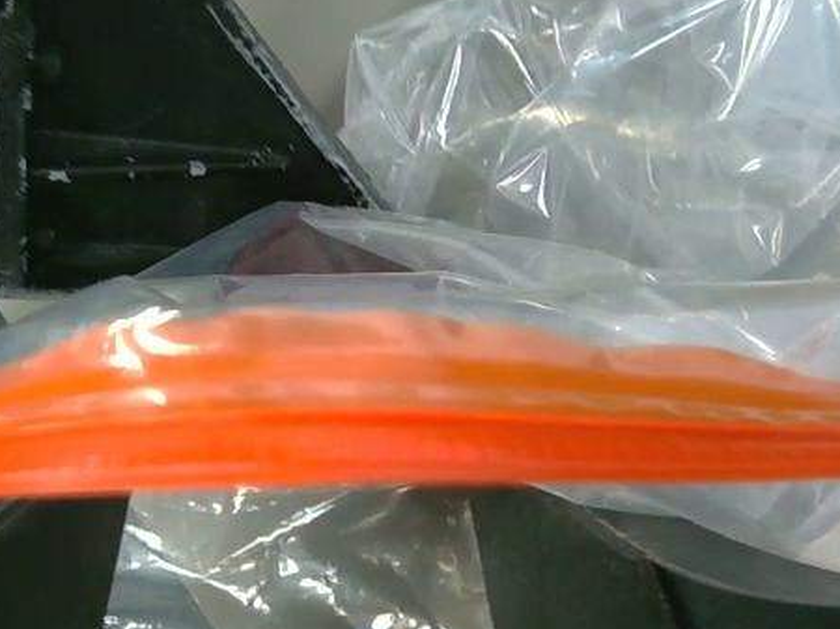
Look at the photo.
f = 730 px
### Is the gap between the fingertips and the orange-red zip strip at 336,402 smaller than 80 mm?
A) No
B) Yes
B

